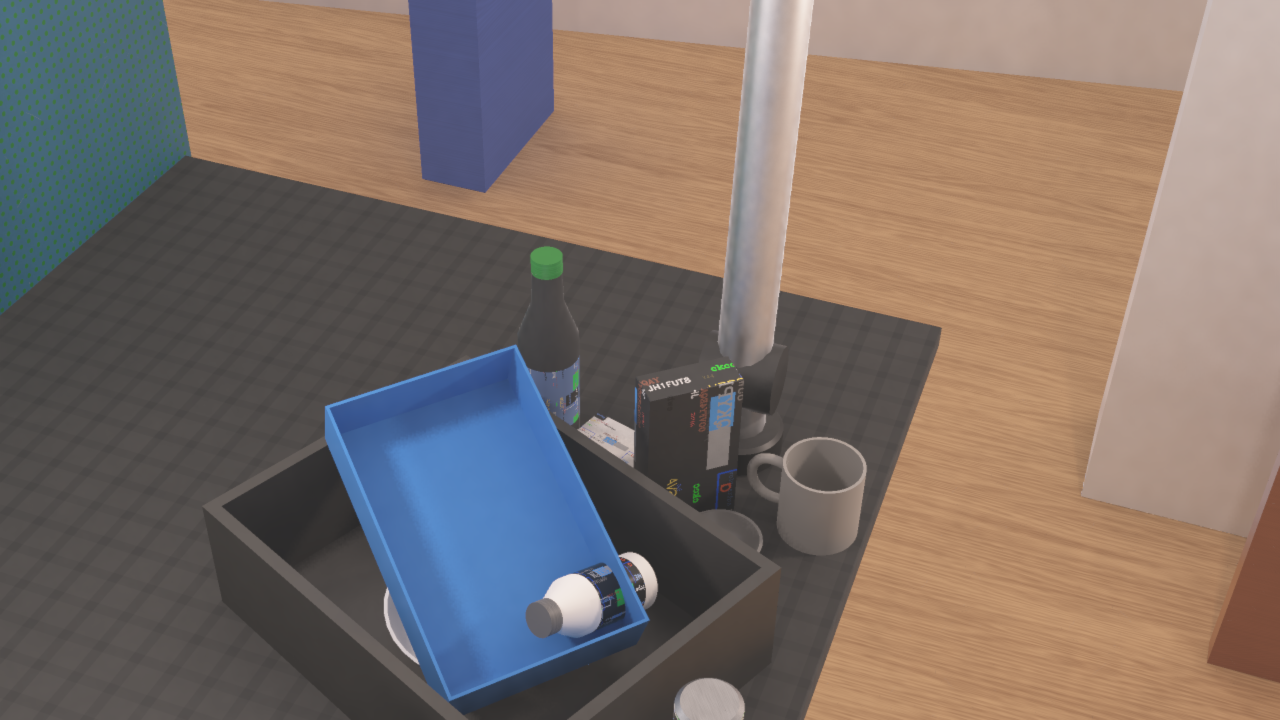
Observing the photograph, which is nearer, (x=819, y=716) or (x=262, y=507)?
(x=262, y=507)

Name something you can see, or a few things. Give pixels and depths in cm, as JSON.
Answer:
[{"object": "bottle", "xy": [551, 338], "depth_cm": 149.5}]

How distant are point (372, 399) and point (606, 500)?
241 mm

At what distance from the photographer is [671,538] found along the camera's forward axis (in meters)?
1.388

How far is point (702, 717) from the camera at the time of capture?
1169 millimetres

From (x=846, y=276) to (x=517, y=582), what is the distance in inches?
87.41

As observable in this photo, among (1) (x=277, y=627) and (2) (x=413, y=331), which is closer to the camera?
(1) (x=277, y=627)

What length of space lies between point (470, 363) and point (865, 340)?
0.558 metres

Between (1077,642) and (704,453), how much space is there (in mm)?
1395

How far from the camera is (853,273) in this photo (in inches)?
136.10

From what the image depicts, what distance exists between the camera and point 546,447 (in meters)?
1.379

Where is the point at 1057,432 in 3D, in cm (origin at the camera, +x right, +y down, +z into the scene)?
(81.1, 14.1, 305.2)

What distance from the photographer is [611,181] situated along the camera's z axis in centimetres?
373.4

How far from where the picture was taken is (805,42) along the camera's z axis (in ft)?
4.418

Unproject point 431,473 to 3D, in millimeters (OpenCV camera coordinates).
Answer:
(-181, 99, 1365)

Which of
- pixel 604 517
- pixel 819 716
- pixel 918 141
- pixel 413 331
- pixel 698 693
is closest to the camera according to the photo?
pixel 698 693

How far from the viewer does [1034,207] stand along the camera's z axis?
12.073 feet

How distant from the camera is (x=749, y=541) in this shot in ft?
4.879
